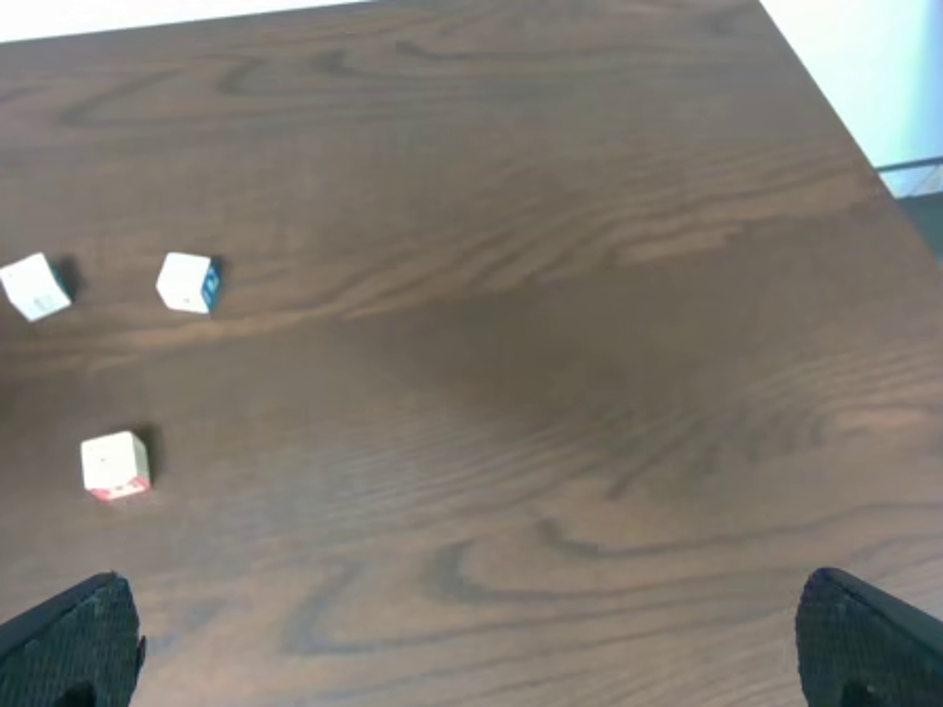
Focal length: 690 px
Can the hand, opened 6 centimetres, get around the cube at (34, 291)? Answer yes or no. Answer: Yes.
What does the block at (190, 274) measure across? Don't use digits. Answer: Four centimetres.
